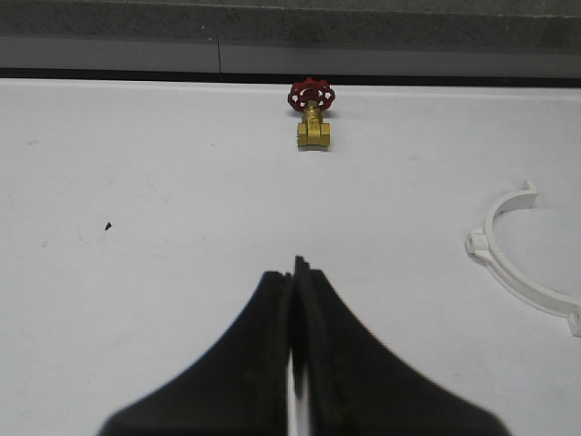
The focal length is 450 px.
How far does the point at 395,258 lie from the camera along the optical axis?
0.390 meters

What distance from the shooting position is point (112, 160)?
0.454 m

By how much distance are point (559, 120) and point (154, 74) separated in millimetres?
485

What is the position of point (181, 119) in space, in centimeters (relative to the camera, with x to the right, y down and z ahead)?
(-12.2, -11.1, 50.2)

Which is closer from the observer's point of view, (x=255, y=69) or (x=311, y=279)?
(x=311, y=279)

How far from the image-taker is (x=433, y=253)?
1.297 ft

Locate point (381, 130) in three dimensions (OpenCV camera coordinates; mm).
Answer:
(103, -99, 503)

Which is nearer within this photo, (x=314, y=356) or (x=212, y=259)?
(x=314, y=356)

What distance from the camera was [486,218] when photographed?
1.320 ft

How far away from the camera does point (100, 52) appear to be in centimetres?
52.2

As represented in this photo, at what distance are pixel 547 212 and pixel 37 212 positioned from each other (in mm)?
471

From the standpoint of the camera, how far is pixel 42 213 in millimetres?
406

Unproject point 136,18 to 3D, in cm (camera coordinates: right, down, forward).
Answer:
(-16.7, -21.6, 48.3)

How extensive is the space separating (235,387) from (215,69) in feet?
1.730

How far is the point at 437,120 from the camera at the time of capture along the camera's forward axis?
1.701ft

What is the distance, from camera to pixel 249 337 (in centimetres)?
8.6

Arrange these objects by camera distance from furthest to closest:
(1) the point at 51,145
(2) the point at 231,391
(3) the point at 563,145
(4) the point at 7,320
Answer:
(3) the point at 563,145 > (1) the point at 51,145 > (4) the point at 7,320 > (2) the point at 231,391

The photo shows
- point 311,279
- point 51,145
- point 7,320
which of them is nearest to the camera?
point 311,279

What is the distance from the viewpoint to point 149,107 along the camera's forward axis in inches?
20.18

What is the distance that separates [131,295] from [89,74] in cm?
32.2

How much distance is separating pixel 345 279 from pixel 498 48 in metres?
0.350

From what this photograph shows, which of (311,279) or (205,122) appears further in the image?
(205,122)

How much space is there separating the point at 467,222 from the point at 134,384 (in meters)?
0.310
